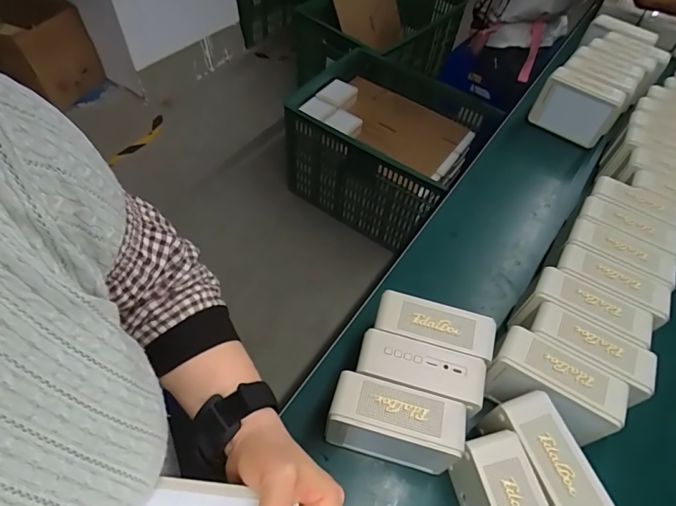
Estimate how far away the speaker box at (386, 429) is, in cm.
47.2
